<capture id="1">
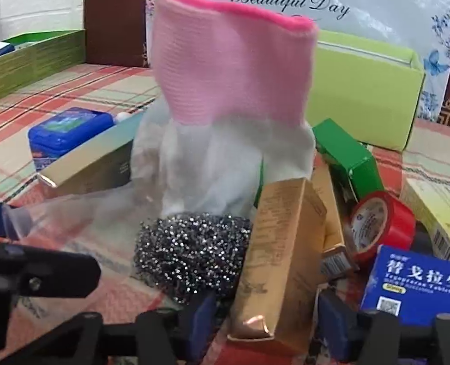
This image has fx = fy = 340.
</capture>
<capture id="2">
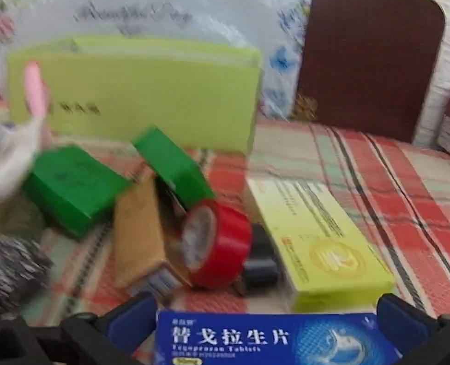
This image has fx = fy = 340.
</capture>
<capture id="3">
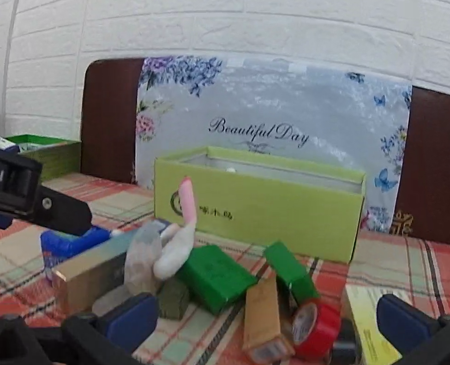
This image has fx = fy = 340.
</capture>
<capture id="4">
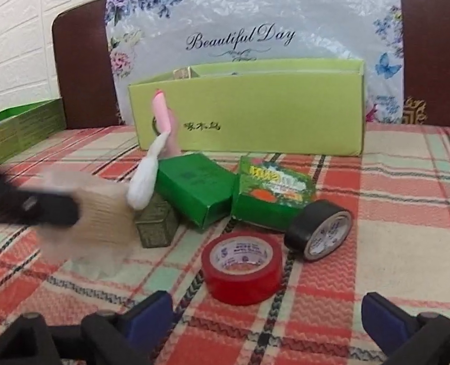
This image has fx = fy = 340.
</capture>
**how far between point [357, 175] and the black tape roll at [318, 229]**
13.5 cm

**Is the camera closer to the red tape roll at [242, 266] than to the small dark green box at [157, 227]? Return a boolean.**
True

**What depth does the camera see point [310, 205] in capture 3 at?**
38.5 cm

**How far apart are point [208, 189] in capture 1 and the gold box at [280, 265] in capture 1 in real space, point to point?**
5.2 cm

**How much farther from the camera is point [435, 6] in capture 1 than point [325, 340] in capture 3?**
13.5 cm

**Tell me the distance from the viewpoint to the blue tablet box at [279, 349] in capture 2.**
10.9 cm

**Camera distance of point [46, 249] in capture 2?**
19.0 cm

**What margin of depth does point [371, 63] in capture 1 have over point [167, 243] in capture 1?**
12.7 cm

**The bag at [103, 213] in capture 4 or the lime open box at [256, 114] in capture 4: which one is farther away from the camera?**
The lime open box

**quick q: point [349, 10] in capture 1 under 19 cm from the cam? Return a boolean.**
False

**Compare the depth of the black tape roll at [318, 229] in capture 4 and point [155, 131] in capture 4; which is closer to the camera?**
The black tape roll at [318, 229] in capture 4

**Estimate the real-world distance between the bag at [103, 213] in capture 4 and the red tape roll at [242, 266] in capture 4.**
9.2 cm

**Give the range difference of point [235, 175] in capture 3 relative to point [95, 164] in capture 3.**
-29.7 cm

